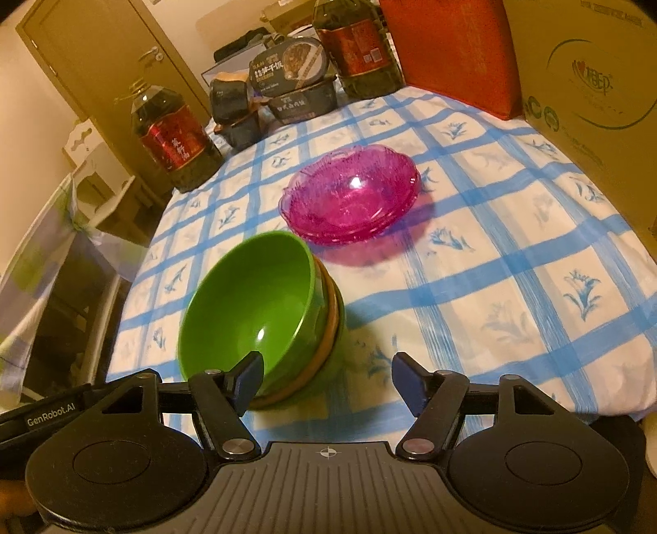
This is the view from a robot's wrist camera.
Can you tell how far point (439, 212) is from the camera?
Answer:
roughly 0.364m
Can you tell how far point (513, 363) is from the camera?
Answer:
roughly 0.230m
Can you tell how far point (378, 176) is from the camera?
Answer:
roughly 0.417m
